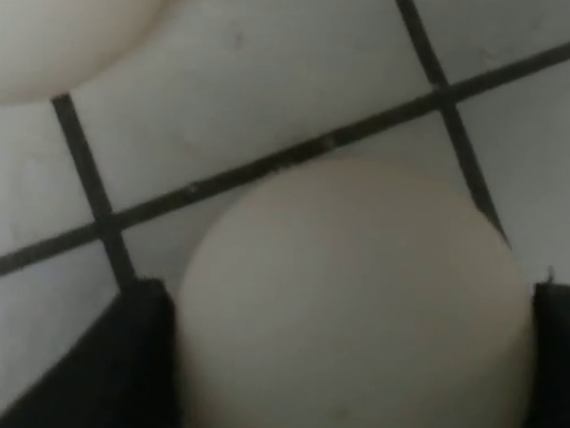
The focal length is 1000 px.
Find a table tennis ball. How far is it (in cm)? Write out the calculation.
Pixel: (357, 308)
Endpoints: (179, 327), (531, 327)
Size in the image = 531 - 179 = 352 px
Actual size ≈ 3.7 cm
Distance from the camera = focal length · actual size / size in the image = 1000 · 3.7 / 352 = 10.5 cm
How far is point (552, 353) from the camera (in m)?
0.104
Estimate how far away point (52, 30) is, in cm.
11.0
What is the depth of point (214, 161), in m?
0.131
